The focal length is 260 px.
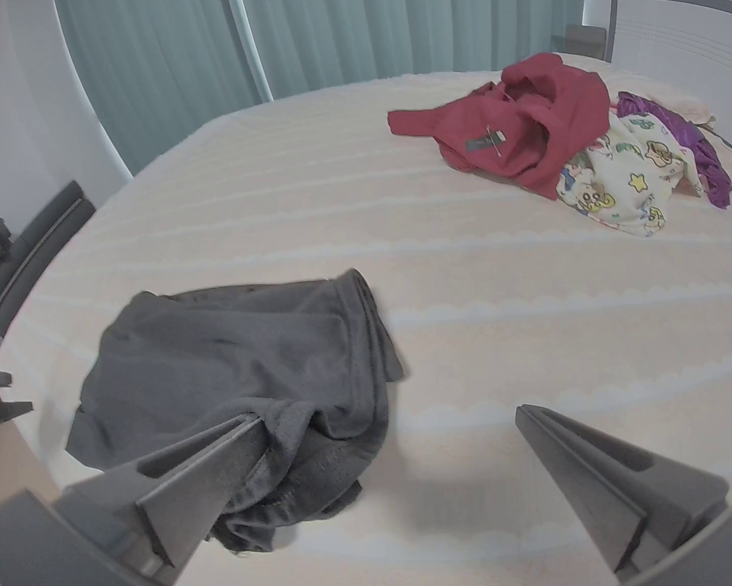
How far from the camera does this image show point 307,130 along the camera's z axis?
57.4 centimetres

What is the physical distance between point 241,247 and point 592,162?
420 millimetres

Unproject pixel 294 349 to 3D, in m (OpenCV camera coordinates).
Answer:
(-0.045, 0.035, 0.163)

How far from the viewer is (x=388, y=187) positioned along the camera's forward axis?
32.4 centimetres

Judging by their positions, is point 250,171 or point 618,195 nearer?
point 618,195

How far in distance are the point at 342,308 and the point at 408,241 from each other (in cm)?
10.7

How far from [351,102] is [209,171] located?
0.469m

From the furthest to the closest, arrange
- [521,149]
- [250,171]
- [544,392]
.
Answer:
[250,171] → [521,149] → [544,392]

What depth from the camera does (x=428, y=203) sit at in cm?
28.6

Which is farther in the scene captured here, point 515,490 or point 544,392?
point 544,392

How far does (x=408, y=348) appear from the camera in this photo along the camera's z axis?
7.38 inches

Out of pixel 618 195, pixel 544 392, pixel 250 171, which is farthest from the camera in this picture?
pixel 250 171

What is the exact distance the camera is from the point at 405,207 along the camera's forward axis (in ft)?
0.948

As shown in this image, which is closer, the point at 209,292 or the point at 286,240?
the point at 209,292

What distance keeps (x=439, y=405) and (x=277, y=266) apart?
8.09 inches

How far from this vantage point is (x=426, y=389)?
0.167 metres

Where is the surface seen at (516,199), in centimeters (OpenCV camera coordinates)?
(17.0, -10.6, 26.3)

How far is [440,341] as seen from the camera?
0.606 ft

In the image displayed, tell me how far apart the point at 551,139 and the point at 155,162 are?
1338 mm

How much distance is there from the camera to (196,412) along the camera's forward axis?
0.146 metres

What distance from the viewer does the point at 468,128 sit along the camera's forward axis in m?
0.273

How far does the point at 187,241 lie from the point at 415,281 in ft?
1.132

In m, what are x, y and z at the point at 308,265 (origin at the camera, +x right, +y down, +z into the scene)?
(-0.058, -0.027, 0.262)
